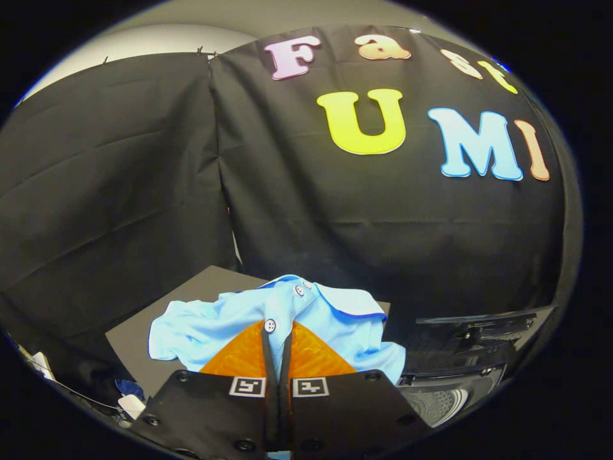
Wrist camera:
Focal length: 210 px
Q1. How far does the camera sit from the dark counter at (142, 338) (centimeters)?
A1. 19.8

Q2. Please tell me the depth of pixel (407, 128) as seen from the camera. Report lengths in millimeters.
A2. 605

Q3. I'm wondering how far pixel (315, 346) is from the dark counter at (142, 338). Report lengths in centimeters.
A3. 29.1

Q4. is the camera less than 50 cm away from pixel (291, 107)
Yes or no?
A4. no

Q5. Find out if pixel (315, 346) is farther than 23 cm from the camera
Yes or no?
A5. no

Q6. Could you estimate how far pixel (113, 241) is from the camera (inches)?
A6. 20.2

